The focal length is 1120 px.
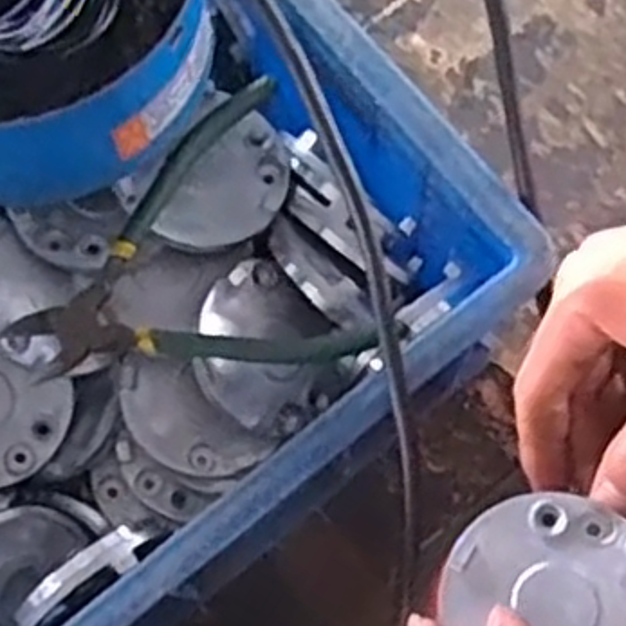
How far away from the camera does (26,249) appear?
1.524ft

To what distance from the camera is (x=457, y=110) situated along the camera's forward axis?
62.4 cm

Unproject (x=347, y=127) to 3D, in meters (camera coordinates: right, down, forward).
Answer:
(0.015, -0.081, 0.497)

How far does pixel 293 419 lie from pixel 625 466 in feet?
0.501

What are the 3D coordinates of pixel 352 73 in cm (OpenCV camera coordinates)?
(1.6, -9.6, 45.9)

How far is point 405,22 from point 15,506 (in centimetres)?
33.7

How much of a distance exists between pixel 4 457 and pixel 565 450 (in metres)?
0.233

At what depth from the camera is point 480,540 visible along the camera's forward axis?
1.218ft

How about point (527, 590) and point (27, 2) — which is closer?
point (527, 590)

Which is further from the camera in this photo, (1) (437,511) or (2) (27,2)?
(1) (437,511)

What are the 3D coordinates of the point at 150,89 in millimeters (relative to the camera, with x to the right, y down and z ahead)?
(-58, -79, 409)

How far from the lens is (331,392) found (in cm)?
47.9

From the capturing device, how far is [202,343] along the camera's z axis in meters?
0.446

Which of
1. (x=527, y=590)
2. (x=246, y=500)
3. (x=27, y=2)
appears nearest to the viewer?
(x=527, y=590)

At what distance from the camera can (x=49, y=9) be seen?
447 millimetres

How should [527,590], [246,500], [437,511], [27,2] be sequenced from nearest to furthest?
[527,590]
[246,500]
[27,2]
[437,511]

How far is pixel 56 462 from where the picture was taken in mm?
484

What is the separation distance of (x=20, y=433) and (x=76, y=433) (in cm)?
2.4

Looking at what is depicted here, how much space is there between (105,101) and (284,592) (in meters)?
0.265

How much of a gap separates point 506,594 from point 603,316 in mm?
97

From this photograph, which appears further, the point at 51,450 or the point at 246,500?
the point at 51,450

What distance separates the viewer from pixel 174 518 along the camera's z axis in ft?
1.587

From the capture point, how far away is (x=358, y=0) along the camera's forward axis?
0.634 m
